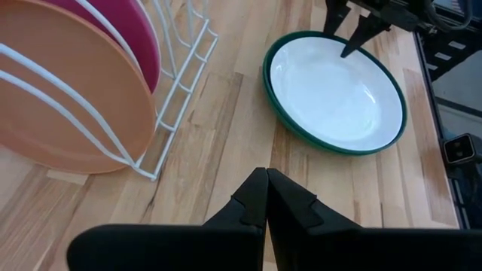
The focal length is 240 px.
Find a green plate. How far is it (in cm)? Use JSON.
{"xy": [398, 135], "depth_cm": 38.1}
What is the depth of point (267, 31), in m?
0.49
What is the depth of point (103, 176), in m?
0.30
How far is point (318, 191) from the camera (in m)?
0.35
